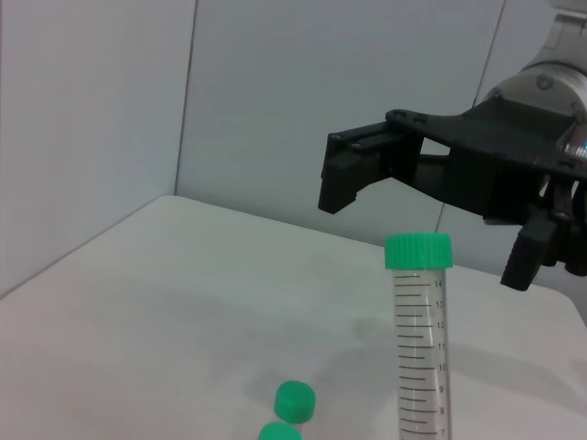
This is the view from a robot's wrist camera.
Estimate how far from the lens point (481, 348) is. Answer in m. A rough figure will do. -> 0.63m
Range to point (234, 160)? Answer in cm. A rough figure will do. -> 87cm
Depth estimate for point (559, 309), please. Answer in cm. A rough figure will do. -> 77cm
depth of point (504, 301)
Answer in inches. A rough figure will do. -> 30in
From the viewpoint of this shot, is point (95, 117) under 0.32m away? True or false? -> false
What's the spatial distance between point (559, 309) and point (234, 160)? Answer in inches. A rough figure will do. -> 19in
